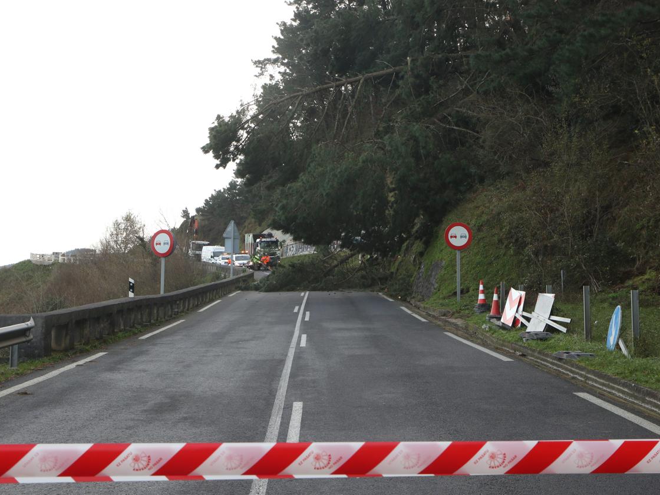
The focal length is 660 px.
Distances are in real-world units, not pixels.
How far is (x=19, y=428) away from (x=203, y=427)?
1776 mm

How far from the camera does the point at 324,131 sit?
33781 mm

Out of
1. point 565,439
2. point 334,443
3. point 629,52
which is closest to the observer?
point 334,443

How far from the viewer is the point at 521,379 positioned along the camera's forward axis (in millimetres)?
9313

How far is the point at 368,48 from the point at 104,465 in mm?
32331

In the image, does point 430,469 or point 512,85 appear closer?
point 430,469

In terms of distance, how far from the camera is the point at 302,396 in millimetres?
8195

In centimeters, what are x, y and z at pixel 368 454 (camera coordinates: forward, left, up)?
(365, -21, -115)

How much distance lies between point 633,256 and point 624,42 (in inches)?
234

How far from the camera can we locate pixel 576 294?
18.5 m

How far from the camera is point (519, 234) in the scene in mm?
20250

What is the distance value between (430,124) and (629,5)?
12.0 meters

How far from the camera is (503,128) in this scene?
2317 centimetres

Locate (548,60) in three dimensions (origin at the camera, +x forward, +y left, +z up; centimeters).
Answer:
(2078, -692, 591)

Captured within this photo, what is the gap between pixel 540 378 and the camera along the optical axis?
9.42m

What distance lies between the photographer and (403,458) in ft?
11.9

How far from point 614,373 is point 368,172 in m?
19.5

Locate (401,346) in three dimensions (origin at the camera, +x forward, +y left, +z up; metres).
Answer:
(13.08, -1.43, -1.98)

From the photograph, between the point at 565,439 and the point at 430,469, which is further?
the point at 565,439

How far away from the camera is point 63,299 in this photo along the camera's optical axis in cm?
3462

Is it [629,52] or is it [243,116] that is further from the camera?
[243,116]

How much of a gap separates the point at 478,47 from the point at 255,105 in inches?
447

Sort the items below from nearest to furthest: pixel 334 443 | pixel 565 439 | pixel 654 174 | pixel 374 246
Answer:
pixel 334 443
pixel 565 439
pixel 654 174
pixel 374 246
